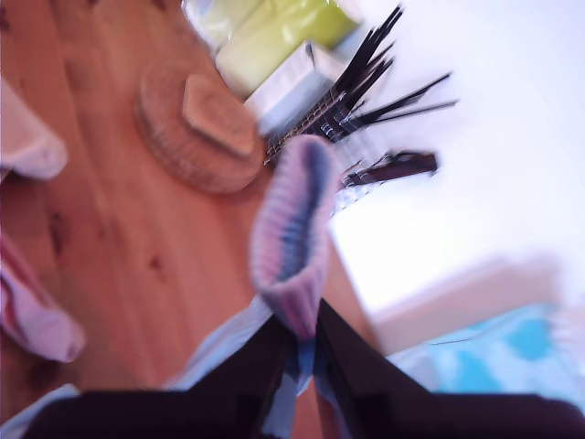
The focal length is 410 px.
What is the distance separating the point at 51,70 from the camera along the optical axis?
43.1cm

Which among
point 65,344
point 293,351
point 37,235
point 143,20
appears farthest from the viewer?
point 143,20

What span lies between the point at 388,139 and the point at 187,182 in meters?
0.303

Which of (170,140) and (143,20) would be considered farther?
(143,20)

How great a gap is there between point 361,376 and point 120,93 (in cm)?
49.5

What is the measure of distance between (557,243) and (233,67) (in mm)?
524

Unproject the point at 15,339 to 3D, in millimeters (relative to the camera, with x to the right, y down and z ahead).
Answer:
(-199, 83, 290)

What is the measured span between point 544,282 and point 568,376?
143 mm

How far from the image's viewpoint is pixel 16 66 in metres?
0.402

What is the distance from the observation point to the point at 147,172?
459mm

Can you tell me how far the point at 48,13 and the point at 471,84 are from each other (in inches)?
20.43

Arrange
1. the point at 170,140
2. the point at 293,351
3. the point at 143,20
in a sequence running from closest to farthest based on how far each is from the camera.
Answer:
the point at 293,351, the point at 170,140, the point at 143,20

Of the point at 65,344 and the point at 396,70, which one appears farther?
the point at 396,70

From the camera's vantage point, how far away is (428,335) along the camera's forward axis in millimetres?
576

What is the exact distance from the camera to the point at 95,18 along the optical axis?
0.521 meters

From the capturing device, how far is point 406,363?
0.475m

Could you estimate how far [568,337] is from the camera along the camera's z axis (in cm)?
43.0

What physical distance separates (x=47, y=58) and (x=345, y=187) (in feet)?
1.304

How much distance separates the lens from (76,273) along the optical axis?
13.65 inches

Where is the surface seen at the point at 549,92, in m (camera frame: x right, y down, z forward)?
(0.300, -0.154, 0.495)

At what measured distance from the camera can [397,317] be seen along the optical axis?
606 millimetres

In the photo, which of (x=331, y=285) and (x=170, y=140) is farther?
(x=331, y=285)

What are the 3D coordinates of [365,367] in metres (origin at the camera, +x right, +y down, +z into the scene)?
(0.014, 0.030, 0.086)
